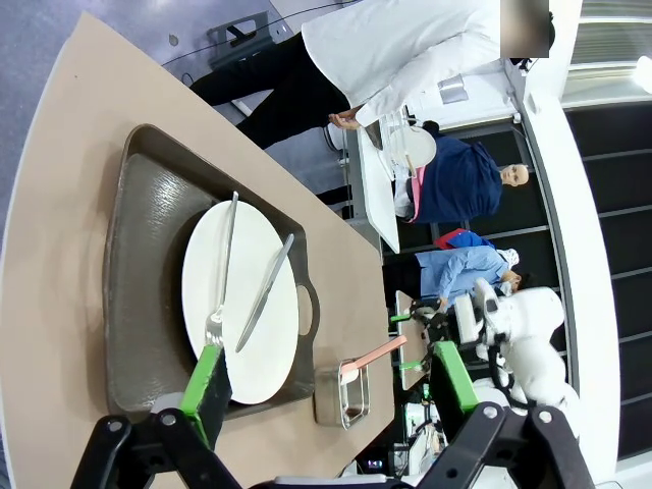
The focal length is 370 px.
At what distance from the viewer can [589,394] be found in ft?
10.920

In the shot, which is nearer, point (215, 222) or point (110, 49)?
point (110, 49)

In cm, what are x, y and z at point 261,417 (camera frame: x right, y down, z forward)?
(-8.7, 22.7, 46.3)

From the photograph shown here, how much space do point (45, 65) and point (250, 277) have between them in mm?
1218

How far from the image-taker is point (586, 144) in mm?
3796

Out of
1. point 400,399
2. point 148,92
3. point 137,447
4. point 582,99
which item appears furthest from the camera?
point 582,99

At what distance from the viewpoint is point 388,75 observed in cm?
104.9

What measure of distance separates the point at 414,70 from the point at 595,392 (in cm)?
435.6

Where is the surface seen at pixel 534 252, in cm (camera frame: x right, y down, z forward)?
(252.5, 2.2, 398.2)

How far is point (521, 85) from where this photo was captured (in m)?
3.641

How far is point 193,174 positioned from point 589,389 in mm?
4714

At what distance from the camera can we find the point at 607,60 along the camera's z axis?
10.171ft

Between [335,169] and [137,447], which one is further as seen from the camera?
[335,169]

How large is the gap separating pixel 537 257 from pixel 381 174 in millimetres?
3273

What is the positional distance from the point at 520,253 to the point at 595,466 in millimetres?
2963

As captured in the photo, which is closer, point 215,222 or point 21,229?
point 21,229

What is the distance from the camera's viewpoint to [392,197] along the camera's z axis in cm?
186.7

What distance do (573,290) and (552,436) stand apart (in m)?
4.529

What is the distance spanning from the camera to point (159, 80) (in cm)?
37.1

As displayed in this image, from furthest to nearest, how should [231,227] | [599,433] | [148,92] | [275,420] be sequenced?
1. [599,433]
2. [275,420]
3. [231,227]
4. [148,92]

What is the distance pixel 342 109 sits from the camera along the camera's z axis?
1155 millimetres

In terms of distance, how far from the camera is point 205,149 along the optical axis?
0.444 m

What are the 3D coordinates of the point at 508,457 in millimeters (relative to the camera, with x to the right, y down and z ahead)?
(56, 63, 90)
